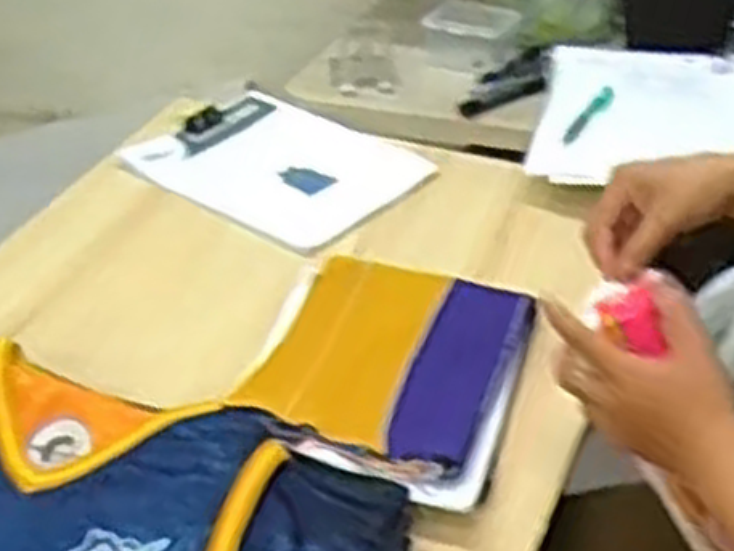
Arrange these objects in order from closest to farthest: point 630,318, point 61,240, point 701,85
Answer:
point 630,318
point 61,240
point 701,85

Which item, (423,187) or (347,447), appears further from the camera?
(423,187)

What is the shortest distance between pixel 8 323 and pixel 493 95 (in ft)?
1.924

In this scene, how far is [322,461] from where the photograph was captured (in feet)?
3.029

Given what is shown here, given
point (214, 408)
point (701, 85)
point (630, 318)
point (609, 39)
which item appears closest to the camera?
point (630, 318)

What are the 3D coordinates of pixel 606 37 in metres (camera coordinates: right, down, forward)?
(0.292, -0.290, 1.541)

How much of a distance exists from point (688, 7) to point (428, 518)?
79.6cm

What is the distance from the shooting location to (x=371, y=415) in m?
0.985

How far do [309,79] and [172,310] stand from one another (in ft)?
1.481

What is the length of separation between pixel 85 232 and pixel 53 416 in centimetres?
36.9

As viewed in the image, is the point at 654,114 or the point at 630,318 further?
the point at 654,114

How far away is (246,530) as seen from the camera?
822 mm

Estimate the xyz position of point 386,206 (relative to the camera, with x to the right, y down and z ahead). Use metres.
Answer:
(0.020, -0.072, 1.310)

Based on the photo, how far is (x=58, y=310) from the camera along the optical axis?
114.5 cm

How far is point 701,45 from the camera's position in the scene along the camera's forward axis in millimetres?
1471

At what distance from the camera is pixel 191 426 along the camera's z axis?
2.934 feet

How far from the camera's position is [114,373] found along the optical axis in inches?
44.11

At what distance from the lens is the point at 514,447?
98.4 centimetres

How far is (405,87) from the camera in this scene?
145.5 centimetres

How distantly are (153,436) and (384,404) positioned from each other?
0.196m

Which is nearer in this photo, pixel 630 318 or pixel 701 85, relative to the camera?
pixel 630 318

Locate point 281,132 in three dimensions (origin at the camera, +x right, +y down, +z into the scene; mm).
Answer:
(-96, -160, 1409)

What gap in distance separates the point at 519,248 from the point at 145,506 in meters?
0.549
